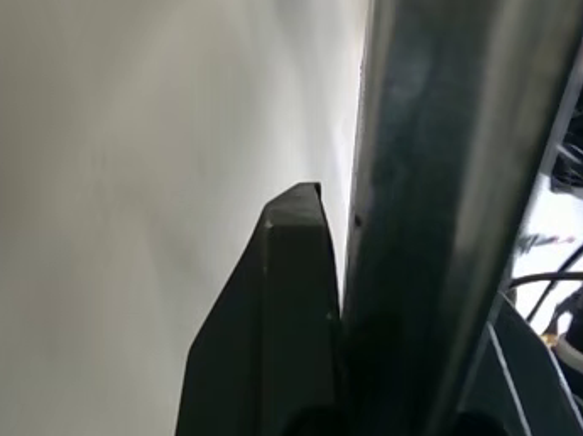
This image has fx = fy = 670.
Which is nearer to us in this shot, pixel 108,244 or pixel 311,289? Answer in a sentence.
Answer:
Between pixel 108,244 and pixel 311,289, the one more in the foreground is pixel 311,289.
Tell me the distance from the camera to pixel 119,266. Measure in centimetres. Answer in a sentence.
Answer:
From the look of it, pixel 119,266 is 13 cm from the camera.
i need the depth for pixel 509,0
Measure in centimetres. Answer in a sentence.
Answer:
Seen from the camera, pixel 509,0 lies at a depth of 5 cm.
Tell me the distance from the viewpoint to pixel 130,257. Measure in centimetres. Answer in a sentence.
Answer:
The camera depth at pixel 130,257 is 13 cm.
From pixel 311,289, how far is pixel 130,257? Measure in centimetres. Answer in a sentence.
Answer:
As the crow flies, pixel 311,289 to pixel 130,257 is 7 cm.
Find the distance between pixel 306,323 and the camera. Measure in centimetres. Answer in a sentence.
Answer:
Pixel 306,323 sits 7 cm from the camera.
